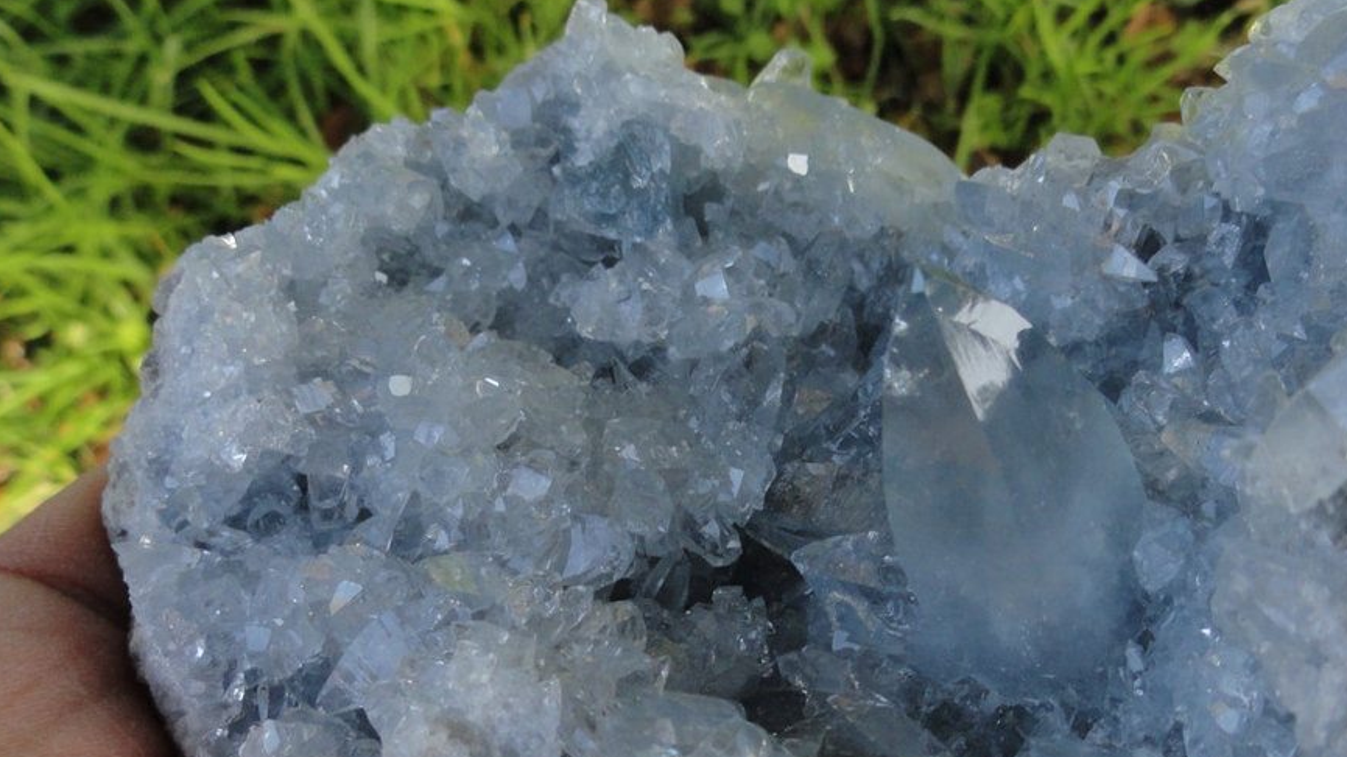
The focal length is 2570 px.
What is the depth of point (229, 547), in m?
0.207
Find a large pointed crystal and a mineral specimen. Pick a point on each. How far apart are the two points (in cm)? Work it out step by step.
Large pointed crystal: at (1005, 497), depth: about 20.0 cm
Mineral specimen: at (944, 544), depth: about 20.1 cm
Offset across the image: about 0.6 cm
Depth offset = 20.1 - 20.0 = 0.1 cm
Total distance = sqrt(offset across the image^2 + depth offset^2) = sqrt(0.6^2 + 0.1^2) = 0.6 cm
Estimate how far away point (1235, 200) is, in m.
0.210
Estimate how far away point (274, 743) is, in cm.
20.2
